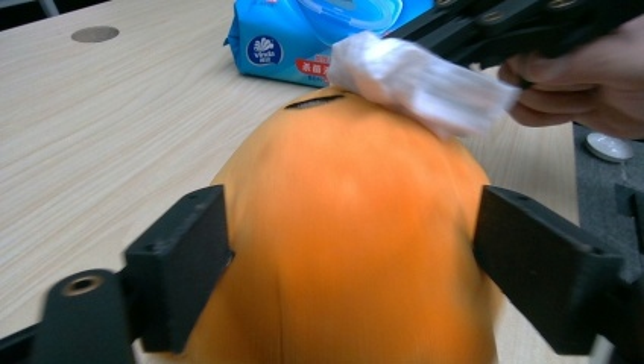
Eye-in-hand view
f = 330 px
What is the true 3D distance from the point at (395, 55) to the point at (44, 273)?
20.9 cm
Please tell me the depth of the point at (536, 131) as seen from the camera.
30.4 cm
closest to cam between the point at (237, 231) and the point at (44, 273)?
The point at (237, 231)
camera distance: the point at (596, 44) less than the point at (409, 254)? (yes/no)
No
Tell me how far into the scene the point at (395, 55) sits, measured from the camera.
11.8 cm
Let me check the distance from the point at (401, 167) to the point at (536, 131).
28.1 cm
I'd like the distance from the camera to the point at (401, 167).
9.2 cm
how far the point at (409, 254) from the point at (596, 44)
14.4 cm
